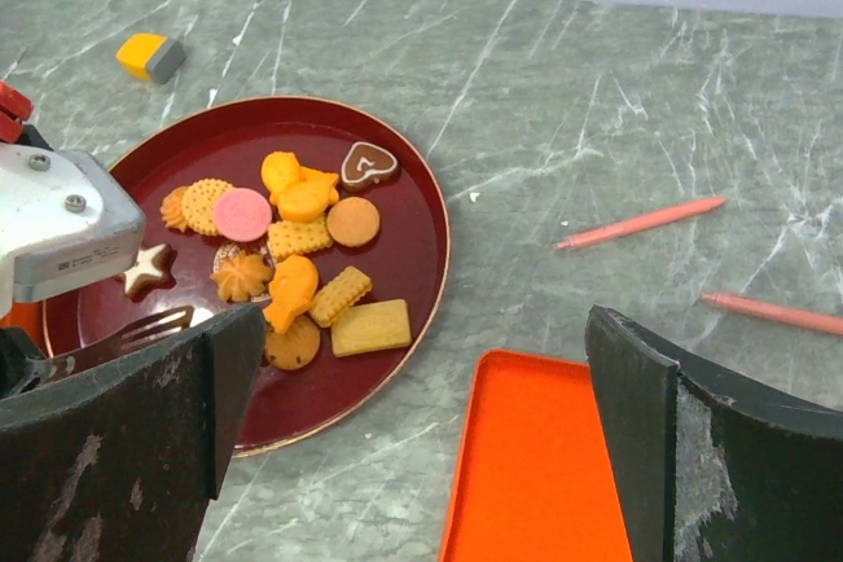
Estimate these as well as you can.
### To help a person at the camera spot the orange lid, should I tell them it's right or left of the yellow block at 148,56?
Right

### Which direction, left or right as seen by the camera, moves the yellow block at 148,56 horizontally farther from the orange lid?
Left

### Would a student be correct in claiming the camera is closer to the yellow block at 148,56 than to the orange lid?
No

